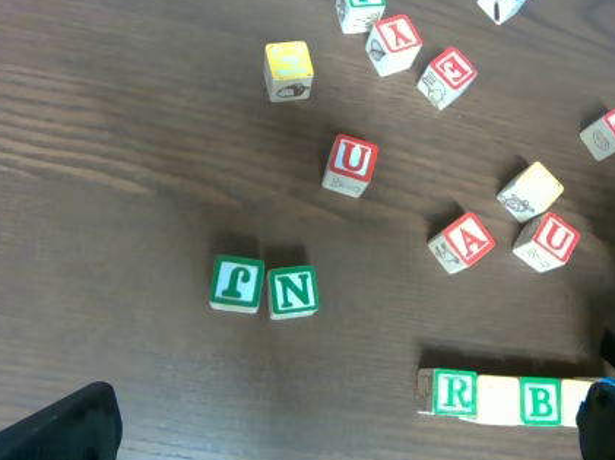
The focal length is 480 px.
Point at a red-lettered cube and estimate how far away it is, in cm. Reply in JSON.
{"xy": [544, 247], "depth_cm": 34.3}
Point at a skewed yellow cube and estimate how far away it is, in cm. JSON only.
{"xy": [288, 64], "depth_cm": 33.9}
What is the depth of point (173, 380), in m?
0.298
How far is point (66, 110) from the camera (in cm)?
32.9
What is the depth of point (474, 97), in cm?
40.2
